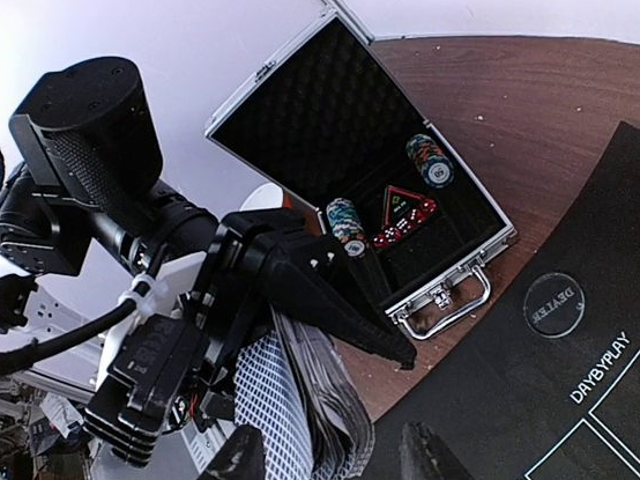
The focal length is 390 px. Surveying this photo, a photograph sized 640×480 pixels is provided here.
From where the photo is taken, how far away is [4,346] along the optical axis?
1.952 feet

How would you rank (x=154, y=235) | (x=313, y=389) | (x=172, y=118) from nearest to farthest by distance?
1. (x=313, y=389)
2. (x=154, y=235)
3. (x=172, y=118)

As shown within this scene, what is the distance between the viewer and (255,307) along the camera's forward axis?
17.1 cm

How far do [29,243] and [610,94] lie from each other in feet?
1.883

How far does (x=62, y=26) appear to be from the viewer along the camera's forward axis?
0.495 metres

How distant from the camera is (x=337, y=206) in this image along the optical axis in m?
0.531

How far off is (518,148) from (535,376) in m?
0.267

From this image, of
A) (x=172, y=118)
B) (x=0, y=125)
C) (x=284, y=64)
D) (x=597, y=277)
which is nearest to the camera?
(x=597, y=277)

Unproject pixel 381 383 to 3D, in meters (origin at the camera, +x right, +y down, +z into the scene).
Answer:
(0.068, 0.159, 0.412)

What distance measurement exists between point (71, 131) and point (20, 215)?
9.7cm

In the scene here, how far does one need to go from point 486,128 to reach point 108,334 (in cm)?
48.8

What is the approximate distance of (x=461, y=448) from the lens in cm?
31.6

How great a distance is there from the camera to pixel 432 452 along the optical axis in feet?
0.241

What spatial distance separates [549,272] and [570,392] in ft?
0.385

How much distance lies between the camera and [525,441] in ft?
0.922

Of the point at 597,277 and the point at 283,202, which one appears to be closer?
the point at 597,277

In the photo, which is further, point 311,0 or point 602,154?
point 311,0

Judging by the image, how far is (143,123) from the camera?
162mm

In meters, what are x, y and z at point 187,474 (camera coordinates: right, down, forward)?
(-0.217, 0.384, 0.540)

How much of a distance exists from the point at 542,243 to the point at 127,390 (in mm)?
383

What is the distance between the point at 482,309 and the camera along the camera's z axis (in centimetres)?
37.3

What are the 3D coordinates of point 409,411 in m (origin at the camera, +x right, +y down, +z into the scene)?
(0.090, 0.174, 0.367)
